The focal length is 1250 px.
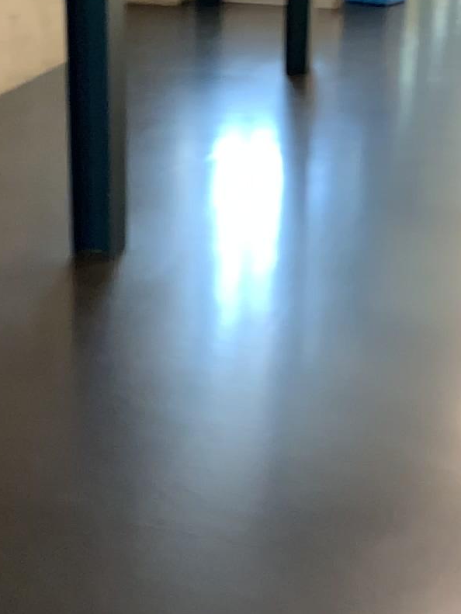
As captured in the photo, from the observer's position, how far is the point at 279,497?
114 inches

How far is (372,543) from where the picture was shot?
108 inches

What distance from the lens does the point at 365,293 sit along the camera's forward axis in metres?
4.06

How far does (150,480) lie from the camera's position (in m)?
2.96

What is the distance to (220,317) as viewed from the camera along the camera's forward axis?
386cm

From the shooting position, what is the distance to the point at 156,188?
4960 mm

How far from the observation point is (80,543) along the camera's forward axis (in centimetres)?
271

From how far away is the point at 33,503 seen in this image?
285cm
